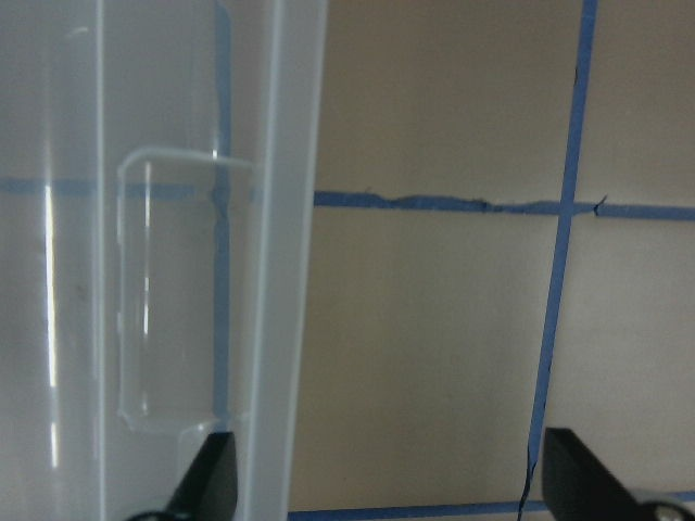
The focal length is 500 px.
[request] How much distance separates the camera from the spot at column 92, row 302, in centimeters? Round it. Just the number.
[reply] 33
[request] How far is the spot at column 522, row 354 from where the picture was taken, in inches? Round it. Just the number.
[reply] 15
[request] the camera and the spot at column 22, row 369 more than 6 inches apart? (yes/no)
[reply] yes
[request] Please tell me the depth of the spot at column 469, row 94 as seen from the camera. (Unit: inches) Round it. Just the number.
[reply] 13
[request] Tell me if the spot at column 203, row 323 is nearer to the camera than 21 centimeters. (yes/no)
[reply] no
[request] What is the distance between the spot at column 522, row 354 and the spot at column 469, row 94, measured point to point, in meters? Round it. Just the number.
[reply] 0.19
